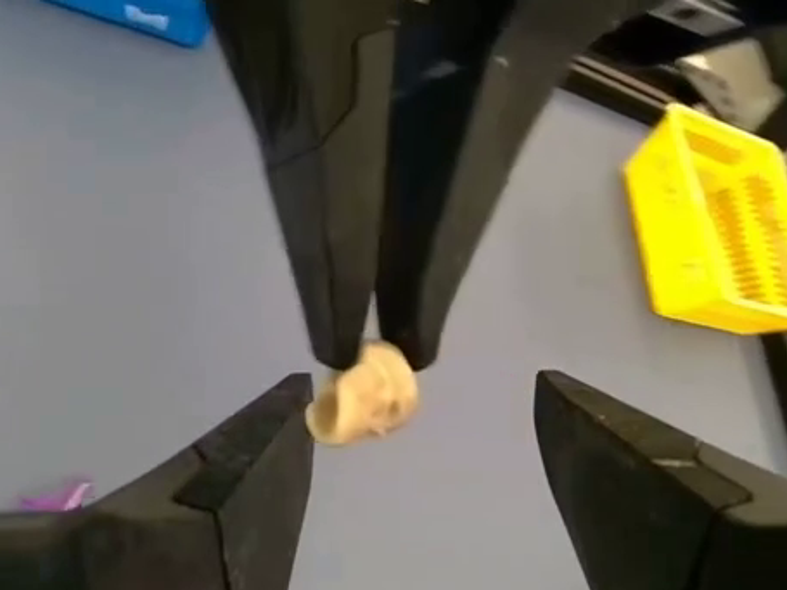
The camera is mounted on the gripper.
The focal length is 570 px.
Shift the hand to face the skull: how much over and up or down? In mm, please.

12 mm to the left, then 11 mm up

